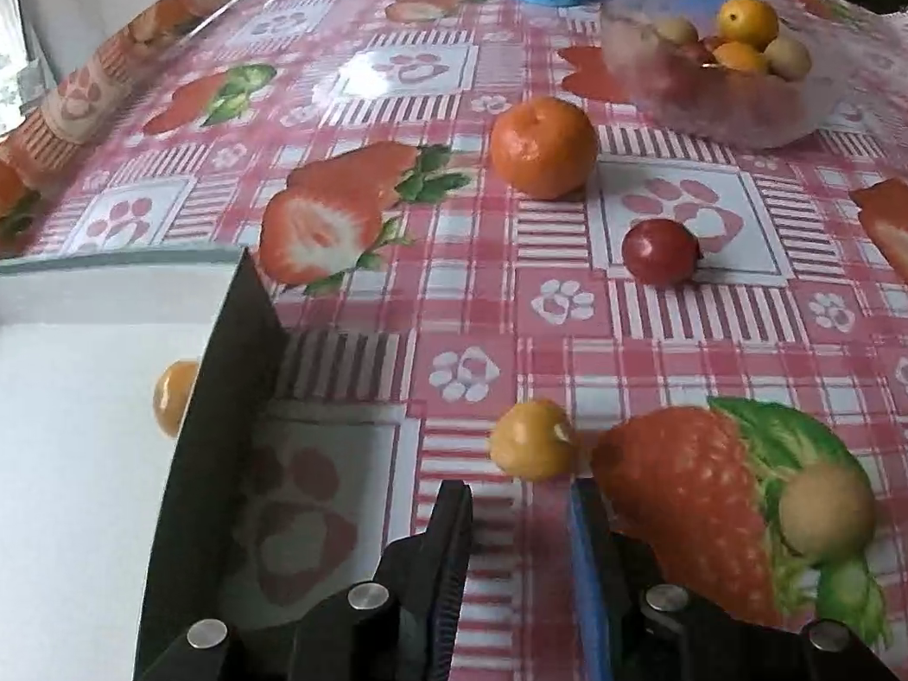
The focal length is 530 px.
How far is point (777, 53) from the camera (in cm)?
21.9
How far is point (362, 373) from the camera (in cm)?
15.5
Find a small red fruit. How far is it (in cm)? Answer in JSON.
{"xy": [661, 252], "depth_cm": 16.2}
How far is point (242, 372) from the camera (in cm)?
13.6
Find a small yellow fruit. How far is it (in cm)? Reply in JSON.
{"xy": [531, 444], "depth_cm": 12.6}
